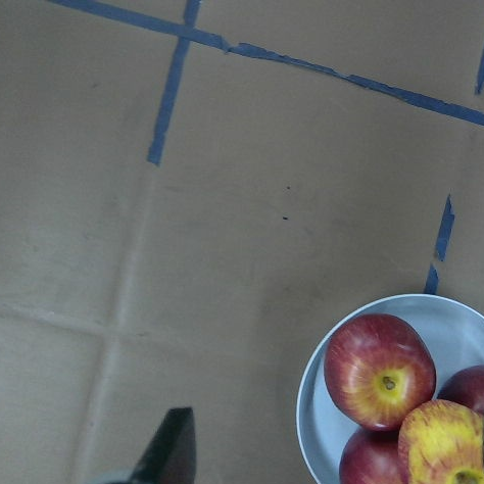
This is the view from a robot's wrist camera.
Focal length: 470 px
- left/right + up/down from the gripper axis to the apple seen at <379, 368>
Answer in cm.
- 4 cm right, then 4 cm down
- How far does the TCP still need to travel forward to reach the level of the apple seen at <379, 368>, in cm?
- 14 cm
